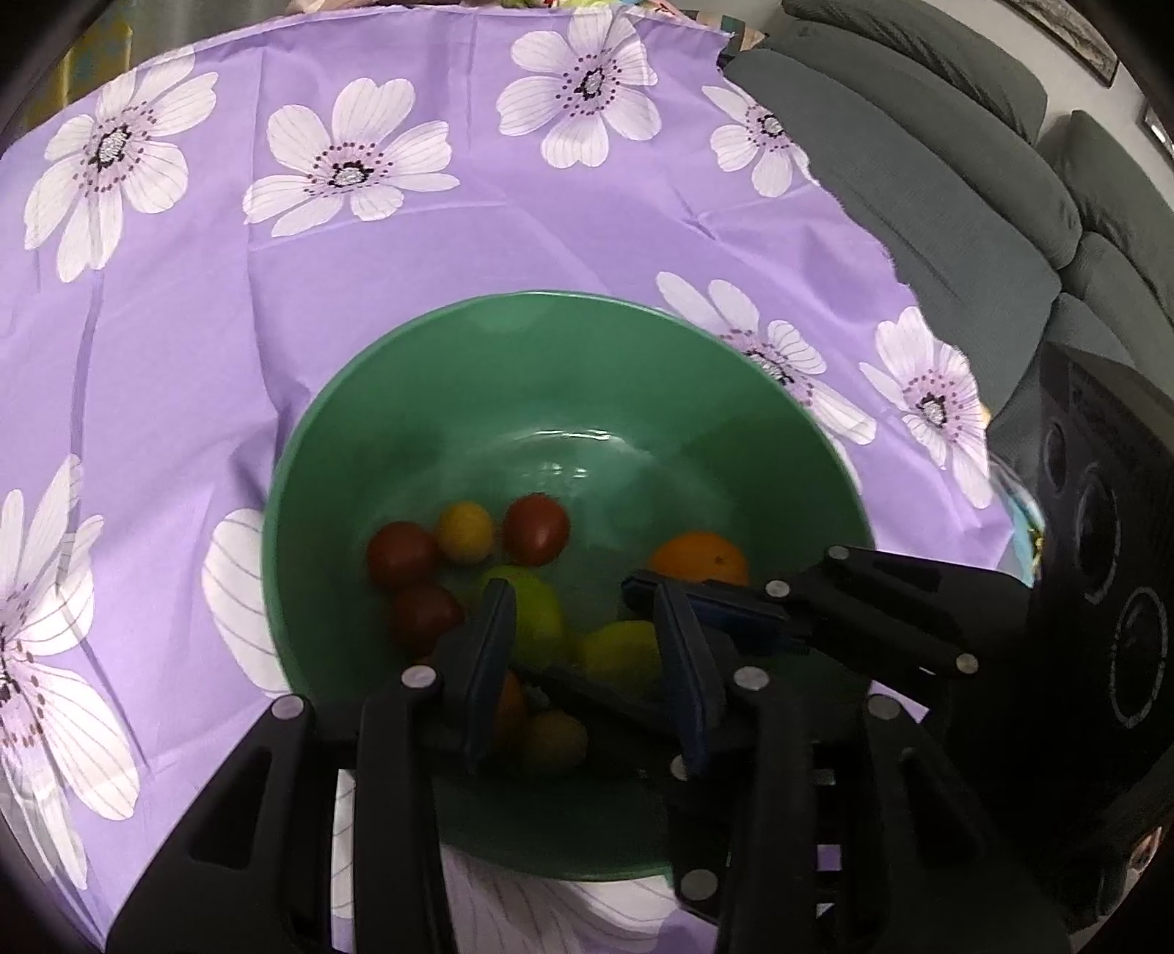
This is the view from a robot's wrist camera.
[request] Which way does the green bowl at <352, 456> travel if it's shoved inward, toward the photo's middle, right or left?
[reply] right
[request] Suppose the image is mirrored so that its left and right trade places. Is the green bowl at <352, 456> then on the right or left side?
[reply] right
